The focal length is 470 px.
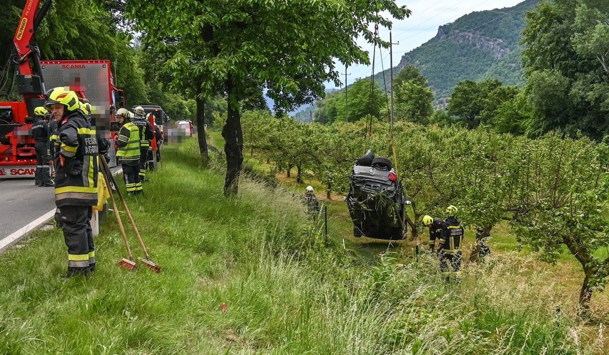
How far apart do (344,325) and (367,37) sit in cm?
747

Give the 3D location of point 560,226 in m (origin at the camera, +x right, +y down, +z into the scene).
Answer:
(3.86, 0.74, 7.08)

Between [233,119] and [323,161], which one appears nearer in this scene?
[233,119]

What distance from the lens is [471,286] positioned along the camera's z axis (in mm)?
5891

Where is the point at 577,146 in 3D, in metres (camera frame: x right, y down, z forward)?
(6.90, -0.78, 11.88)

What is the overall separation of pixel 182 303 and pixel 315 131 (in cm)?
2267

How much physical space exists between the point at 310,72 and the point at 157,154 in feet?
26.2

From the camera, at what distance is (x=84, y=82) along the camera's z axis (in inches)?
493

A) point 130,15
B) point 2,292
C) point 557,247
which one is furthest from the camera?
point 130,15

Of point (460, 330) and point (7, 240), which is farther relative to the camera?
point (7, 240)

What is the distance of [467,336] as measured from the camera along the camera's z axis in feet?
13.5

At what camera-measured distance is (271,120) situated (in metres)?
32.8

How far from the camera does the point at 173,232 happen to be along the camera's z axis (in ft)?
22.8

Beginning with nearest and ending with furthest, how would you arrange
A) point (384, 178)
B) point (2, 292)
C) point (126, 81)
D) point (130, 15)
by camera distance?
point (2, 292)
point (130, 15)
point (384, 178)
point (126, 81)

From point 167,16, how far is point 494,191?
691cm

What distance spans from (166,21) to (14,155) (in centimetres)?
666

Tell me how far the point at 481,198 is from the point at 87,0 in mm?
8986

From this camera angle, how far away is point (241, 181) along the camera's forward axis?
11.5 metres

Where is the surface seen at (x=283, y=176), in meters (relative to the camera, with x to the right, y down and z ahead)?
(-1.22, -0.04, 27.34)

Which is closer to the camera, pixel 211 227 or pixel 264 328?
pixel 264 328

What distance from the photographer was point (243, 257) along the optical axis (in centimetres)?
667

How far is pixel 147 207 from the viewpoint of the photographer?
26.6 ft

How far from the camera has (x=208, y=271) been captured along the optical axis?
5.77 meters
